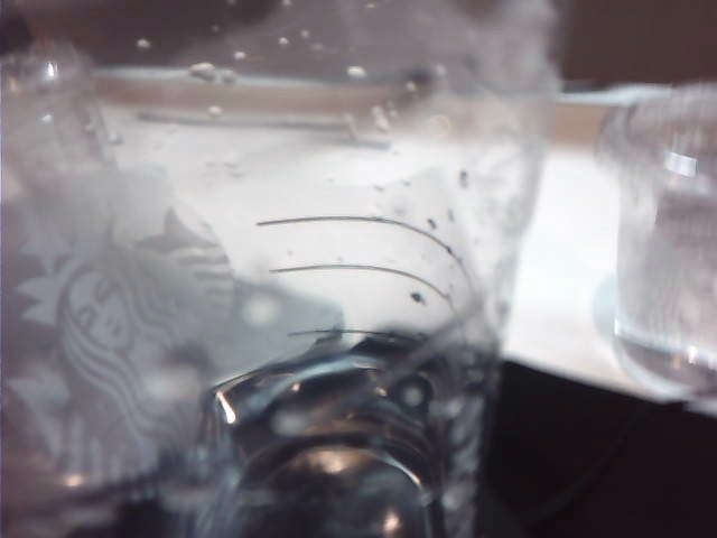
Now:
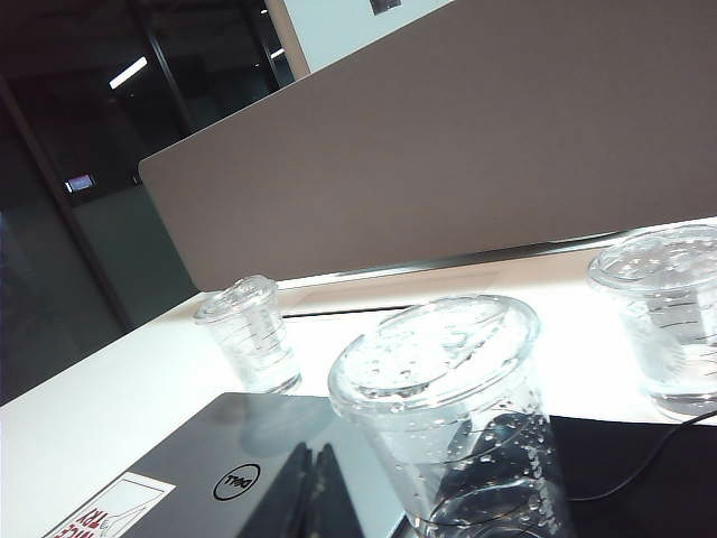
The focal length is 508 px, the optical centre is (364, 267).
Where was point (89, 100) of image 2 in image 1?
out of view
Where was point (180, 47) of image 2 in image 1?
out of view
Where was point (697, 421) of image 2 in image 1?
[685, 402]
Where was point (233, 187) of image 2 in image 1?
out of view
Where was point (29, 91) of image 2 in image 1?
out of view
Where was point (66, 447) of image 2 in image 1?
out of view
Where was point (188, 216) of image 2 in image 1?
out of view
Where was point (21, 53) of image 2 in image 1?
out of view
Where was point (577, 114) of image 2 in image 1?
out of view
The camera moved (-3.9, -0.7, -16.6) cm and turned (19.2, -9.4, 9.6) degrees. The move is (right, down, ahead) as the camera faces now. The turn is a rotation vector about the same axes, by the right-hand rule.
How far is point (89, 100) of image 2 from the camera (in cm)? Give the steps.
Same point in image 1: out of view, so can't triangulate
Estimated depth ≈ 333.2 cm
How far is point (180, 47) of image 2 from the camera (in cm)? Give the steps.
Same point in image 1: out of view, so can't triangulate
Estimated depth ≈ 379.3 cm
